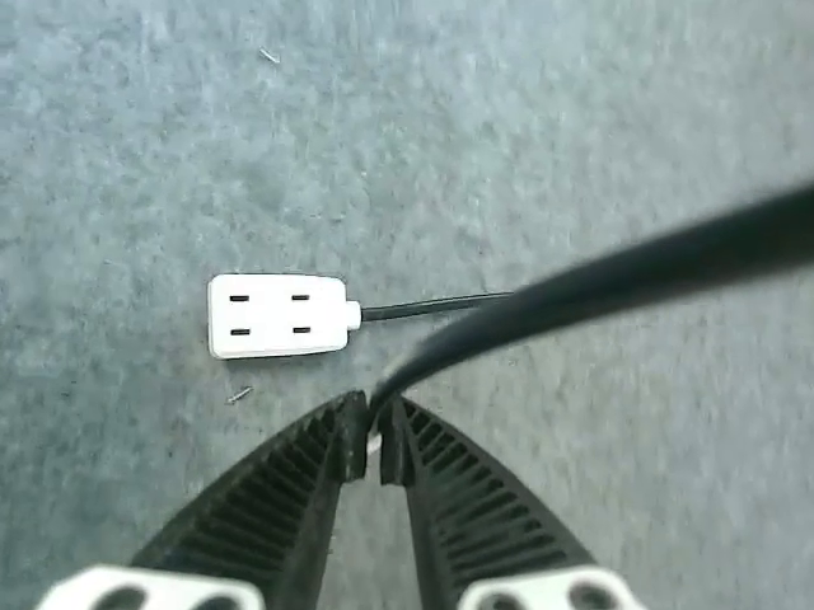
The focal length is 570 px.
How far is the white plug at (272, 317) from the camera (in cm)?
21.5
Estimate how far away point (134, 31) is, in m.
0.220
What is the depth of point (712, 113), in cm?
35.4
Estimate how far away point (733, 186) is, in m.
0.354
